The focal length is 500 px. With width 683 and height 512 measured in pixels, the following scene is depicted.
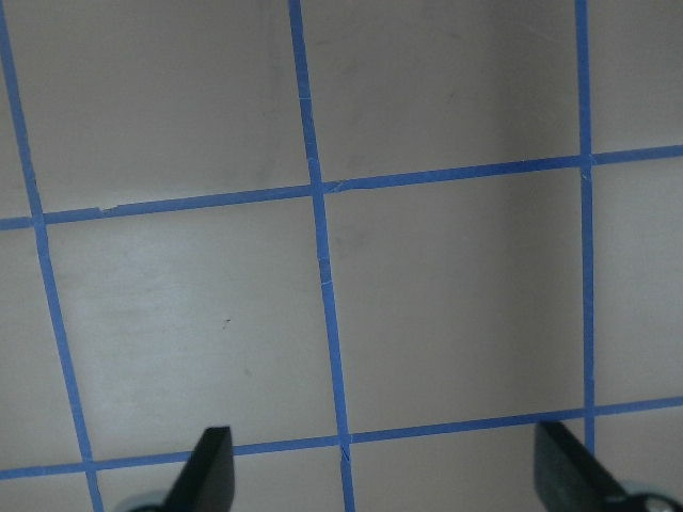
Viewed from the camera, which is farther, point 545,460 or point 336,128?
point 336,128

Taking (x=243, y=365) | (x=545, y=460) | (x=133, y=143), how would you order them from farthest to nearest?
(x=243, y=365), (x=133, y=143), (x=545, y=460)

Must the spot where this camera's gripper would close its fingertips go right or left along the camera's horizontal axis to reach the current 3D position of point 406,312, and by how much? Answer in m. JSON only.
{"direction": "right", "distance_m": 0.046}

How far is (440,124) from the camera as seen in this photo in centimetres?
43.1

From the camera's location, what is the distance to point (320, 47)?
418 millimetres

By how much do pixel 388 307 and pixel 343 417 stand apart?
116 millimetres

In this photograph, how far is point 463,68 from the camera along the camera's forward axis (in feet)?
1.389

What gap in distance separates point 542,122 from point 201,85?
296mm

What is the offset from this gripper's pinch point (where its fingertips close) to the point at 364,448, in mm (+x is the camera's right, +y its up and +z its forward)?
(8, -129, 321)

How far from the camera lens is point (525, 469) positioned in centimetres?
48.9

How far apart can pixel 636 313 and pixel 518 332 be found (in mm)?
113

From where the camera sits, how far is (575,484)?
0.119m

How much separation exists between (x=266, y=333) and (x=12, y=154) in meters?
0.269

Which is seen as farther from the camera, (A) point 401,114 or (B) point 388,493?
(B) point 388,493

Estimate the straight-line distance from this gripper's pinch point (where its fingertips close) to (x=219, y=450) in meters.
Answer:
0.054

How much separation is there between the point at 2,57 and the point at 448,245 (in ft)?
1.354

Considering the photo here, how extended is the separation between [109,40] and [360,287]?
29.9cm

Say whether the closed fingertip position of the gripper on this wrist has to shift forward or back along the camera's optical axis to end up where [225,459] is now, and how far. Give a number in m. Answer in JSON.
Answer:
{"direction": "back", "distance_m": 0.023}

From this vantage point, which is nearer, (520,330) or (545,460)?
(545,460)

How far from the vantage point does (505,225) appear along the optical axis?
1.467ft

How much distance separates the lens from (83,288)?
447 mm

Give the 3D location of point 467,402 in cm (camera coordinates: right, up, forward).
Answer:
(11.9, -14.1, 47.5)

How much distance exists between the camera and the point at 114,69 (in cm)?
41.6

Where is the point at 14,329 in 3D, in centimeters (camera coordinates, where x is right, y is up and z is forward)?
(-30.1, -6.7, 45.2)

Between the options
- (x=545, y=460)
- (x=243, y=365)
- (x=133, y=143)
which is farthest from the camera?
(x=243, y=365)

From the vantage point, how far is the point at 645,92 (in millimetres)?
430

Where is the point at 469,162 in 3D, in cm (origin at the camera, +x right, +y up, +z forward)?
(11.0, 8.2, 43.7)
